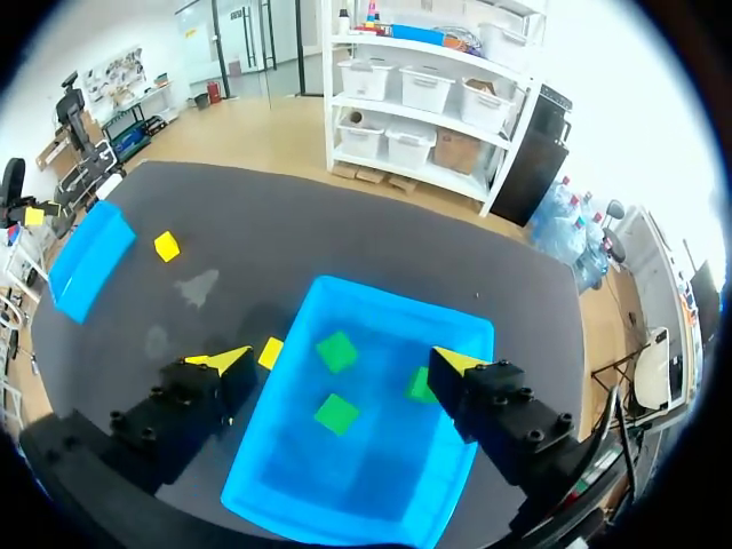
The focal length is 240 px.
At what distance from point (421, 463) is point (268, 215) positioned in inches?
15.12

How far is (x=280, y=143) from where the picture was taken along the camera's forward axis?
1881 millimetres

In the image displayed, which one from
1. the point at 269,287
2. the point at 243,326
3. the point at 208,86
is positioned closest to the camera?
the point at 243,326

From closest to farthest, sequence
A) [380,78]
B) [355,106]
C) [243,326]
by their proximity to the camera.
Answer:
[243,326]
[380,78]
[355,106]

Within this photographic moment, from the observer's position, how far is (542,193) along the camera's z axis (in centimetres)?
110.2

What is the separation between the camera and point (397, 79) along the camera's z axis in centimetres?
107.8

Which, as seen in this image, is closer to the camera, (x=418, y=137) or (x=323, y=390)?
(x=323, y=390)

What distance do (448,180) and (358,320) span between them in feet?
4.527

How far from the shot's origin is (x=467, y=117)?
3.267 ft

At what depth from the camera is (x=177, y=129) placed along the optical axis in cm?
243.2

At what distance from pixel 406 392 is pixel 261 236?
0.278m

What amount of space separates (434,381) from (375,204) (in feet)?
1.035

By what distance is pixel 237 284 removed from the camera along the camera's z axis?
28.8 cm

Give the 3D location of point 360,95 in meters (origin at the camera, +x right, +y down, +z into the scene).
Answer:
(0.054, -0.966, 1.117)

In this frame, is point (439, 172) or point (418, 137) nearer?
point (418, 137)

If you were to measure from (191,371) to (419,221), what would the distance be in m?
0.345

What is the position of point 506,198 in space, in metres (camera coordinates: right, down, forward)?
(0.979, -0.432, 1.261)

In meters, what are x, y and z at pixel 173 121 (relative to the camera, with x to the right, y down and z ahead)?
(-3.065, -2.497, 2.739)

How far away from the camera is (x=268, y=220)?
35.1 cm

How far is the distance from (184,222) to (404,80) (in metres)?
1.224

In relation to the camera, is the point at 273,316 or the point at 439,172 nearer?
the point at 273,316

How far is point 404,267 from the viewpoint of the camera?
0.307 m

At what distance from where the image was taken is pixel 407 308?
0.198 m
